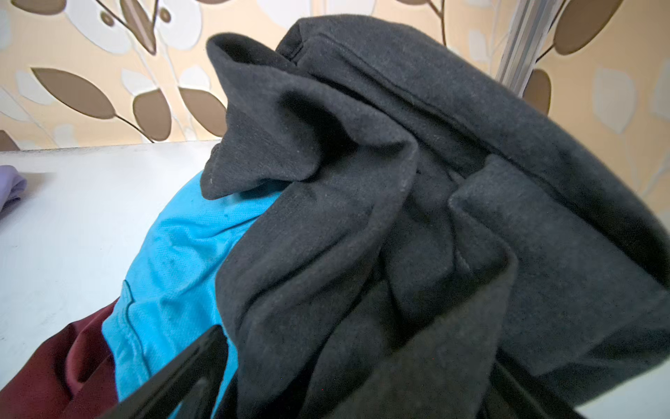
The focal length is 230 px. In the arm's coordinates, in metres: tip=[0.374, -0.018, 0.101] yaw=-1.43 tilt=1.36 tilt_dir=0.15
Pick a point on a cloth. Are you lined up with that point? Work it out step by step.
Cloth: pixel (77, 346)
Where the gripper would land, going straight down: (344, 405)
Offset right in the picture ≈ -0.180 m
Offset up in the picture ≈ 0.027 m
Picture right, in the arm's axes = (cos(yaw), sin(yaw)) = (cos(-1.43), sin(-1.43)) = (0.140, -0.990)
Picture up, in the arm's axes = (-sin(yaw), cos(yaw)) = (0.990, 0.140)
Move = offset right × picture right + offset up × picture up = -0.180 × (0.140, -0.990) + 0.027 × (0.990, 0.140) = (0.002, 0.182) m
Goal = tip + move = (0.374, -0.018) + (0.002, 0.182) = (0.376, 0.164) m
Distance to move = √(0.002² + 0.182²) = 0.182 m
Lined up (within 0.02 m)? 0.182 ≥ 0.02, so no
